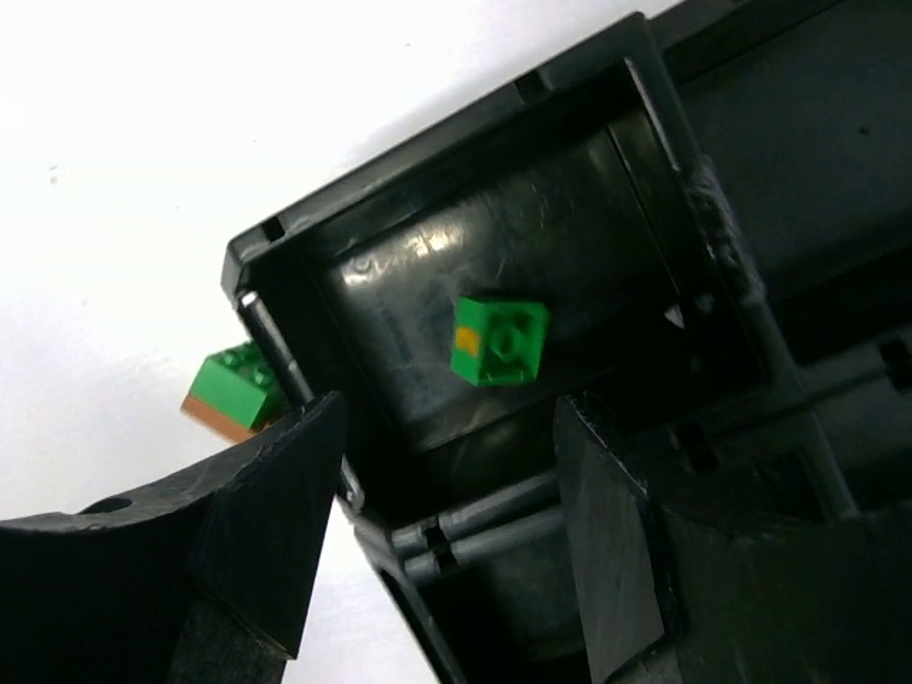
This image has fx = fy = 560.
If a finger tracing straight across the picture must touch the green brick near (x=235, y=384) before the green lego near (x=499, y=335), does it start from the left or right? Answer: Left
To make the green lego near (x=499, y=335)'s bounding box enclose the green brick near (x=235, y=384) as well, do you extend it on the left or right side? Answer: Left
